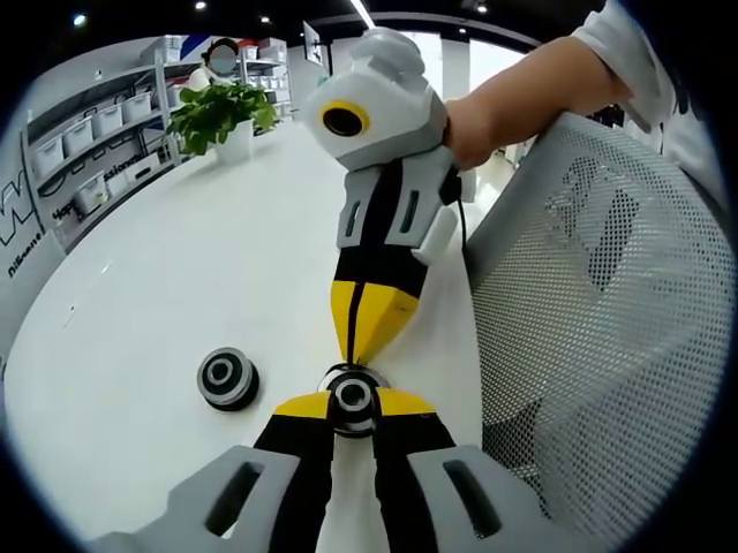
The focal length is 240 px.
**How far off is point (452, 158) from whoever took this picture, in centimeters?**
12.0 centimeters

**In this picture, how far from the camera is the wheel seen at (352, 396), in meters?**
0.123 meters

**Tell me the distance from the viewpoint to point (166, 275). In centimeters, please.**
23.1 centimeters

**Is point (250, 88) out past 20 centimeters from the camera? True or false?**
true

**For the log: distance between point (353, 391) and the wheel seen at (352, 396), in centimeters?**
0.3 centimeters

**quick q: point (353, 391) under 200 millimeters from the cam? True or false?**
true

